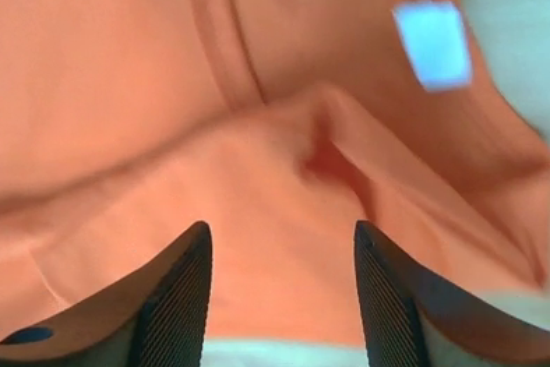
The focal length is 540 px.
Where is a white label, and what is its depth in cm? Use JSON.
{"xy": [430, 45], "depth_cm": 17.7}
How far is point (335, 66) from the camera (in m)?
0.19
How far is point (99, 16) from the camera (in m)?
0.20
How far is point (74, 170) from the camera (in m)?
0.25
